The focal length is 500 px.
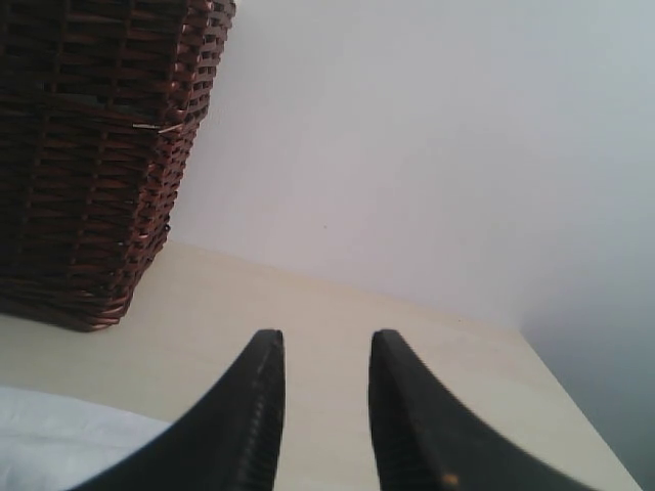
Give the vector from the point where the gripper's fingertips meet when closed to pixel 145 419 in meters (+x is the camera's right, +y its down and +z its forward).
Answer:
(-0.135, 0.114, 0.263)

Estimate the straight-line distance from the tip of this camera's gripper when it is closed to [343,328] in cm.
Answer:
49.8

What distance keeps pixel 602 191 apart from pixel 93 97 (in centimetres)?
62.6

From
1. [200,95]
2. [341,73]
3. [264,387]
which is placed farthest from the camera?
[341,73]

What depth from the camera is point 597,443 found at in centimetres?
55.6

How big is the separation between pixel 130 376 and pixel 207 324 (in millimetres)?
112

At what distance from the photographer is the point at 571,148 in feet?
2.166

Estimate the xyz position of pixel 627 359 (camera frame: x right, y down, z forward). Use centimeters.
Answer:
(46.9, 20.8, 79.1)

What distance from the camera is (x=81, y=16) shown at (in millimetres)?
365

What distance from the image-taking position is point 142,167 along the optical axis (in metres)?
0.421

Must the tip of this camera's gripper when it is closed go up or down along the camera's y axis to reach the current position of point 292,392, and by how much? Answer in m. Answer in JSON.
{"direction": "down", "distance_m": 0.123}

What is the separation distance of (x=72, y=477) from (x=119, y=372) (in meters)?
0.115

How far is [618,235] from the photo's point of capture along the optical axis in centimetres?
70.9

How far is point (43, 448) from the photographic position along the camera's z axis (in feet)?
1.076

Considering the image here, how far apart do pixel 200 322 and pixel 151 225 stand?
12.0cm

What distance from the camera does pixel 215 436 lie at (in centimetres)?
7.3

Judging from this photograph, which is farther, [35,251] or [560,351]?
[560,351]

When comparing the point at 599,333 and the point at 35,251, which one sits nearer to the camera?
the point at 35,251

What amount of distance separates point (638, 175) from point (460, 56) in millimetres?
296

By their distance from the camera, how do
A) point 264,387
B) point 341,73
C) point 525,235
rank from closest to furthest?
point 264,387, point 341,73, point 525,235

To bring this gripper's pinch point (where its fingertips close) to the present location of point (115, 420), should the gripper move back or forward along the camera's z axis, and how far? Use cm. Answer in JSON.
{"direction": "forward", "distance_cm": 25.0}

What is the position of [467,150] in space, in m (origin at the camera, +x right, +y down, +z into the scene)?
(0.183, -0.097, 0.655)

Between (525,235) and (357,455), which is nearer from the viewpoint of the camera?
(357,455)

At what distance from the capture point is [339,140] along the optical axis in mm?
642

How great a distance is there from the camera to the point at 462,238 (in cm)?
70.2

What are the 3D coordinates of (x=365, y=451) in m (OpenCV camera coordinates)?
(0.034, 0.192, 0.430)

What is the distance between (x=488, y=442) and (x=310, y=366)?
18.06 inches
